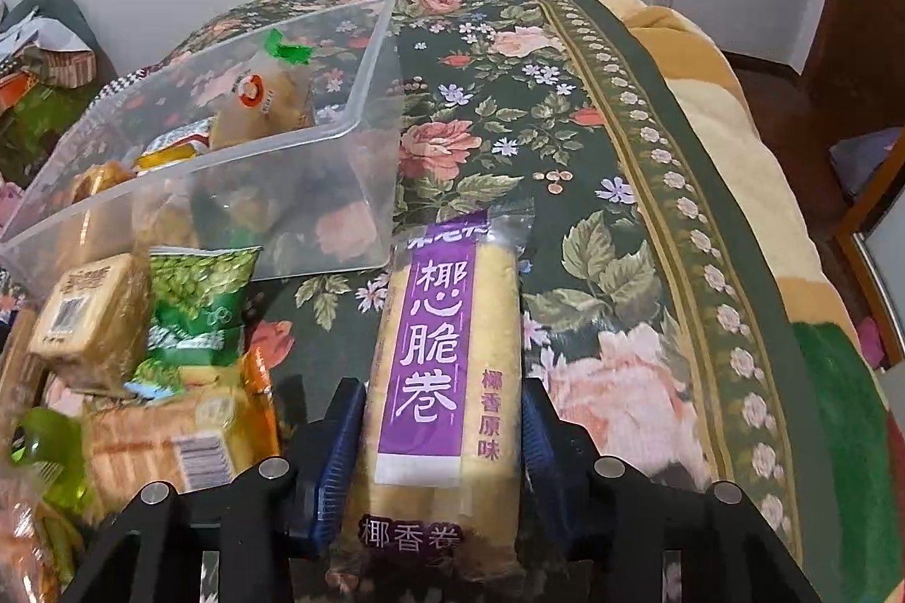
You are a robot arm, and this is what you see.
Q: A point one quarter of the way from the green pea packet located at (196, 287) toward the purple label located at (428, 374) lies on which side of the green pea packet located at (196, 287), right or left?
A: right
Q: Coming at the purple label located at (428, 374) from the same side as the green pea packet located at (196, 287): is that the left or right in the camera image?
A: left
